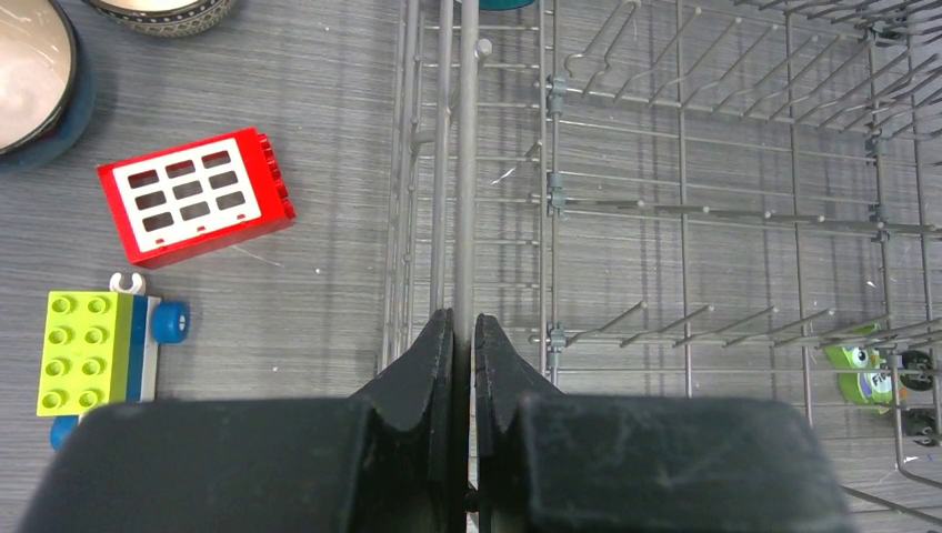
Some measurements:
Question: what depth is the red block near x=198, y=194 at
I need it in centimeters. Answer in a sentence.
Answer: Measured from the camera, the red block near x=198, y=194 is 29.8 cm away.

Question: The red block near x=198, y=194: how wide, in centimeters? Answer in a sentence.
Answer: The span of the red block near x=198, y=194 from edge to edge is 6.8 cm.

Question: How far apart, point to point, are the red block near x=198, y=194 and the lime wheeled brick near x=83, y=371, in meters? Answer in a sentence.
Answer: Between the red block near x=198, y=194 and the lime wheeled brick near x=83, y=371, the distance is 0.117 m.

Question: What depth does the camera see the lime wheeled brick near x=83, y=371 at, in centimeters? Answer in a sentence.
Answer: The camera is separated from the lime wheeled brick near x=83, y=371 by 24.3 cm.

